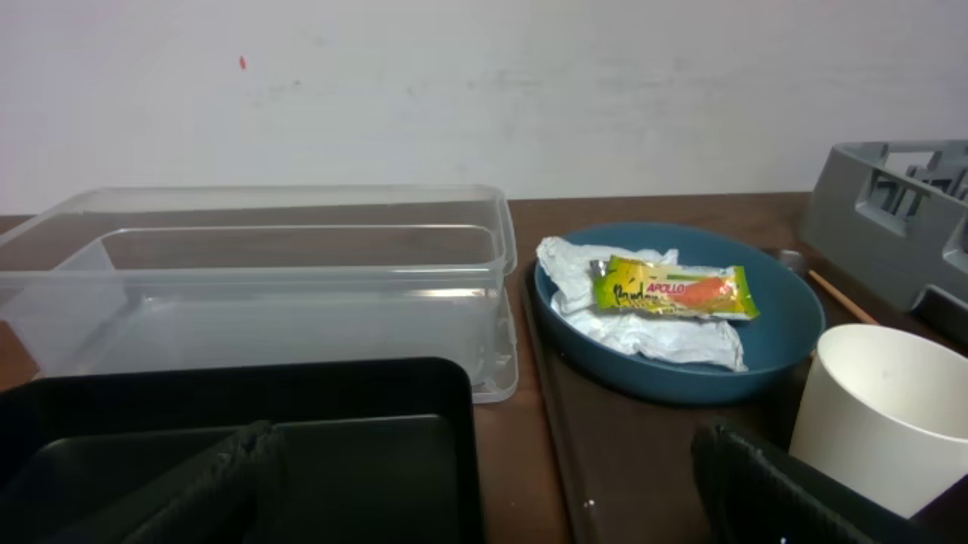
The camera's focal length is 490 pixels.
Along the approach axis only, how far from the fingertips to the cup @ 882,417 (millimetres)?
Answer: 89 mm forward.
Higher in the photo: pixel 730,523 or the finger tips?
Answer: The finger tips are higher in the photo.
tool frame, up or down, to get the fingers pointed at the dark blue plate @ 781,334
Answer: You'd move down.
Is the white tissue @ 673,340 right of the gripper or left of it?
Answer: Right for the white tissue @ 673,340.
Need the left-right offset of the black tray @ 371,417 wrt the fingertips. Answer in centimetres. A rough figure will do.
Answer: Close to 7 cm left.
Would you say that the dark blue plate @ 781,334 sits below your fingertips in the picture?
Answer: No.
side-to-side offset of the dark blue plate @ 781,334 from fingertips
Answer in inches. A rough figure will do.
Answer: From here, 8 in right.
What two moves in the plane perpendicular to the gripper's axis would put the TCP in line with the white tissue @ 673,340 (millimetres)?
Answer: It's 139 mm right and 134 mm down in the gripper's frame.
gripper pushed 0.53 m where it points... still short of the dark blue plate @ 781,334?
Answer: No
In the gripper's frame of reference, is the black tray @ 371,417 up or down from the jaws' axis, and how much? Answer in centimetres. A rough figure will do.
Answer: The TCP, moving up or down in gripper coordinates to center on the black tray @ 371,417, needs to go 15 cm down.
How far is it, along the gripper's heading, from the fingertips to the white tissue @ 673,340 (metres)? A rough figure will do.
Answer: That'd be 0.24 m.
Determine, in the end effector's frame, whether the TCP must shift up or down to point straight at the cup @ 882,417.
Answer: In the end effector's frame, the vertical direction toward the cup @ 882,417 is down.
